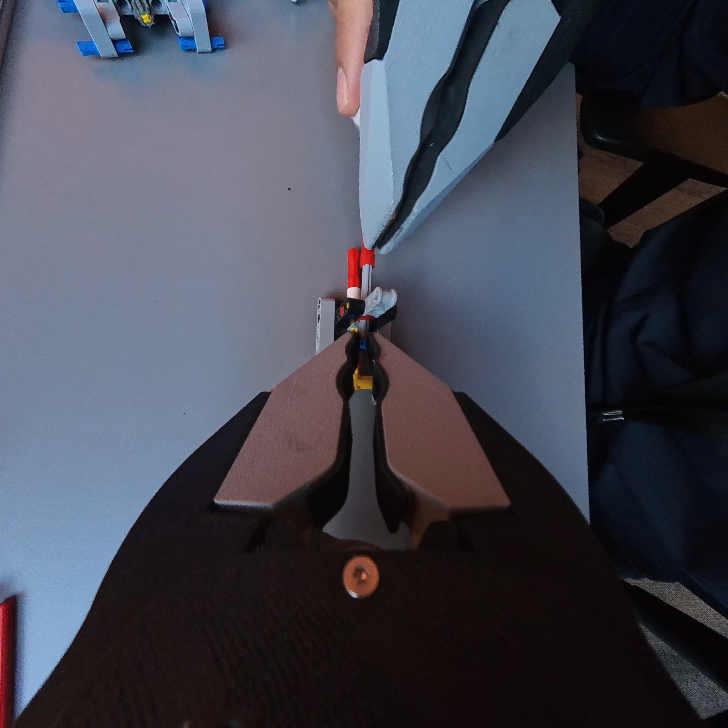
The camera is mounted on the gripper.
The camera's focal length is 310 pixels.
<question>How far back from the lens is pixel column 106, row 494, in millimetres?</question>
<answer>133 millimetres</answer>
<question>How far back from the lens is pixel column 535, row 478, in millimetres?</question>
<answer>70 millimetres</answer>
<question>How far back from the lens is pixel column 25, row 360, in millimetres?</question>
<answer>133 millimetres</answer>
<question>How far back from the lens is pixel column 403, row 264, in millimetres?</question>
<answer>186 millimetres</answer>
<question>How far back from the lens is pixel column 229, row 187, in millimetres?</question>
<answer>168 millimetres</answer>
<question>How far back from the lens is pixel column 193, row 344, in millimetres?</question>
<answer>151 millimetres</answer>
